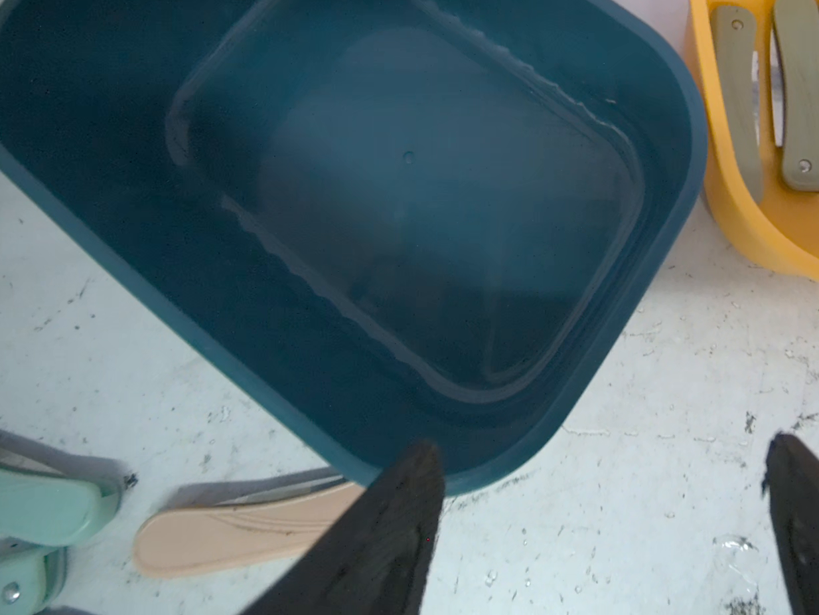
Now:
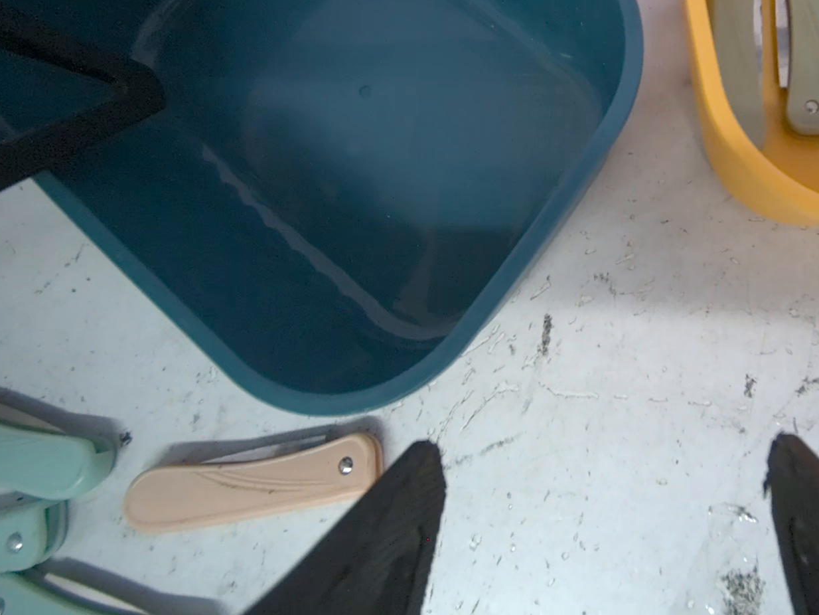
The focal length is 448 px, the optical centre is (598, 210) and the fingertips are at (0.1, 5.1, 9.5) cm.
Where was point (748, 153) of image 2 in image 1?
[749, 208]
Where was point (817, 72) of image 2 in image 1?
[808, 134]
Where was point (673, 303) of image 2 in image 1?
[679, 344]
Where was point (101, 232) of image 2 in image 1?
[120, 266]
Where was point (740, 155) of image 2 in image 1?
[741, 209]
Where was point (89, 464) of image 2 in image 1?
[95, 509]
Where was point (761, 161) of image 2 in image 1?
[760, 216]
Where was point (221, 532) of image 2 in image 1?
[233, 575]
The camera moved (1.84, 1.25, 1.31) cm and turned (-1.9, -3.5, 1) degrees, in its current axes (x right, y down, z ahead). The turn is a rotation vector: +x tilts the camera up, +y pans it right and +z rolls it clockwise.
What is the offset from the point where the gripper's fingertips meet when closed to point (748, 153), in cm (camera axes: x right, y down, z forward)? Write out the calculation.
Match in image 1: (749, 208)
Lens distortion: small, but non-square pixels can throw off triangulation
Estimated depth ≈ 13.1 cm
Right of the camera ≈ 4.4 cm
Down from the camera ≈ -1.5 cm
From the fingertips = (right, down, depth) - fingertips = (4.4, -1.5, 13.1) - (0.1, 5.1, 9.5) = (4.3, -6.6, 3.6) cm
Between the fingers? no
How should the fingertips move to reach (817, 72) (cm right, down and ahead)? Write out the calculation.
Match in image 1: (808, 134)
Lens distortion: small, but non-square pixels can throw off triangulation
Estimated depth ≈ 19.1 cm
Right of the camera ≈ 9.3 cm
Down from the camera ≈ -5.5 cm
From the fingertips = (right, down, depth) - fingertips = (9.3, -5.5, 19.1) - (0.1, 5.1, 9.5) = (9.2, -10.6, 9.6) cm
Between the fingers? no
